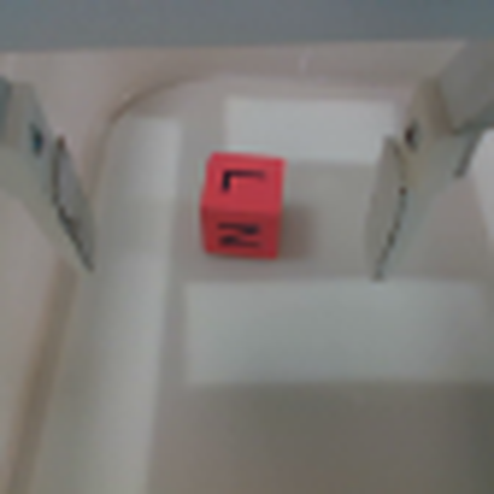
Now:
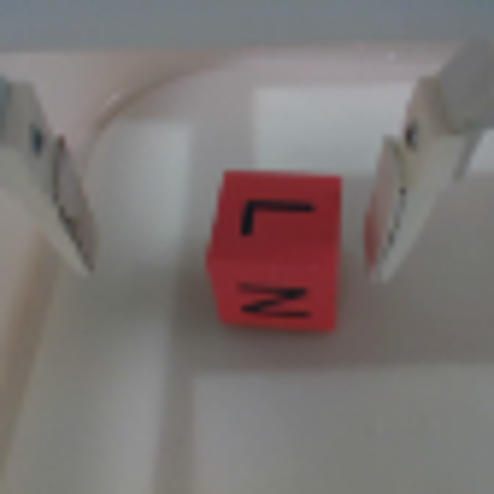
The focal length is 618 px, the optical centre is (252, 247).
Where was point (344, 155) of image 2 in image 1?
[288, 146]
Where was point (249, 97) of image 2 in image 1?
[224, 101]
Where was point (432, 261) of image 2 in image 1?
[341, 218]
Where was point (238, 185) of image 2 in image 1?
[219, 161]
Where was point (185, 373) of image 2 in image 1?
[180, 280]
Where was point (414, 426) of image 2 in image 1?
[321, 312]
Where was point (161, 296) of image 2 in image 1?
[164, 233]
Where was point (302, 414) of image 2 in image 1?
[254, 305]
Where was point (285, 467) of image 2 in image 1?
[242, 333]
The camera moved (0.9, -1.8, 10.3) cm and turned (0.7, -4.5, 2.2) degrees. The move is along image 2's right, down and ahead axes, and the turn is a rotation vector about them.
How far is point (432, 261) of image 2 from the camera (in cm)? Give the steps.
Match in image 1: (341, 218)
Lens distortion: small
Without the rotation = (341, 218) rotated by (-0.7, 4.5, -2.2) degrees = (390, 221)
Disparity in x = 390 − 432 = -42 px
Pixels from centre = 390 − 252 = 138 px
Depth = (focal length × move right − pixels from centre × move ahead) ÷ disparity = (618 × 0.9 − 138 × 10.3) ÷ (-42) = (556.2 − 1421.4) ÷ (-42) = -865.2 ÷ (-42) = 20.6 cm
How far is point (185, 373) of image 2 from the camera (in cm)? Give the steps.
Match in image 1: (180, 280)
Lens distortion: small
Without the rotation = (180, 280) rotated by (-0.7, 4.5, -2.2) degrees = (230, 289)
Disparity in y = 289 − 373 = -84 px
Pixels from centre = 289 − 247 = 42 px
Depth = (focal length × move down − pixels from centre × move ahead) ÷ disparity = (618 × (-1.8) − 42 × 10.3) ÷ (-84) = (-1112.4 − 432.6) ÷ (-84) = -1545 ÷ (-84) = 18.4 cm
